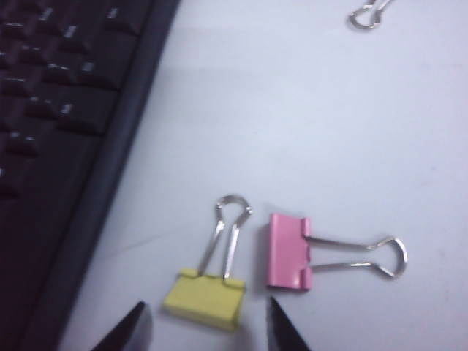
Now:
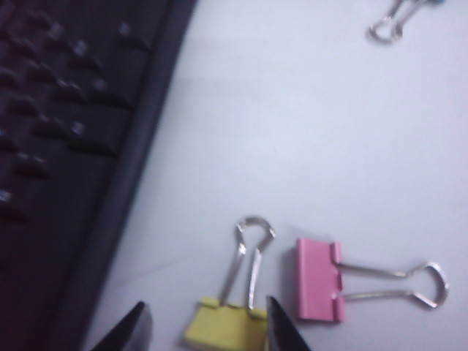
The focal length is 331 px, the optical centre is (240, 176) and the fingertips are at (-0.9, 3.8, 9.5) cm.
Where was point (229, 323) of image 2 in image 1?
[206, 292]
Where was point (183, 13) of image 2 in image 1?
[171, 0]
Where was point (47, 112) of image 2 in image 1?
[37, 93]
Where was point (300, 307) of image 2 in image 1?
[271, 276]
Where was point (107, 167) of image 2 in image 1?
[94, 146]
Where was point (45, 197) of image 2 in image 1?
[35, 173]
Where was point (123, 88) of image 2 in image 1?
[110, 71]
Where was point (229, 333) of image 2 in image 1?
[206, 300]
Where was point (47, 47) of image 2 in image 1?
[39, 31]
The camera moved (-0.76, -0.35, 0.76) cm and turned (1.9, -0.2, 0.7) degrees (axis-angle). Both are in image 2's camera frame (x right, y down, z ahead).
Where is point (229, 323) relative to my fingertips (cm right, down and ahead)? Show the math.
In image 1: (206, 292)
Lens distortion: small
With the camera's turn undone = (206, 292) rotated by (-1.9, 0.2, -0.7) degrees = (208, 305)
Disparity in x = 208 - 229 = -21 px
Pixels from centre = 208 - 240 = -32 px
Depth = (focal length × move right - pixels from centre × move ahead) / disparity = (331 × (-0.76) - (-32) × 0.76) / (-21) = (-251.56 - (-24.32)) / (-21) = -227.24 / (-21) = 10.8 cm
Right of the camera = (x - centre x) × depth / focal length = (229 - 240) × 10.8 / 331 = -0.4 cm
Down from the camera = (y - centre y) × depth / focal length = (323 - 176) × 10.8 / 331 = 4.8 cm
Offset = (right, down, depth) - fingertips = (-0.4, 4.8, 10.8) - (-0.9, 3.8, 9.5) = (0.5, 1.0, 1.3) cm
Would closing now pinch that exact spot? maybe
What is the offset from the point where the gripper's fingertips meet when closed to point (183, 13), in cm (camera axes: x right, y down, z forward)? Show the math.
In image 1: (171, 0)
Lens distortion: small
With the camera's turn undone = (171, 0) rotated by (-1.9, 0.2, -0.7) degrees = (171, 15)
Disparity in x = 171 - 183 = -12 px
Pixels from centre = 171 - 240 = -69 px
Depth = (focal length × move right - pixels from centre × move ahead) / disparity = (331 × (-0.76) - (-69) × 0.76) / (-12) = (-251.56 - (-52.44)) / (-12) = -199.12 / (-12) = 16.6 cm
Right of the camera = (x - centre x) × depth / focal length = (183 - 240) × 16.6 / 331 = -2.9 cm
Down from the camera = (y - centre y) × depth / focal length = (13 - 176) × 16.6 / 331 = -8.2 cm
Offset = (right, down, depth) - fingertips = (-2.9, -8.2, 16.6) - (-0.9, 3.8, 9.5) = (-2.0, -12.0, 7.1) cm
Would closing now pinch that exact spot? no
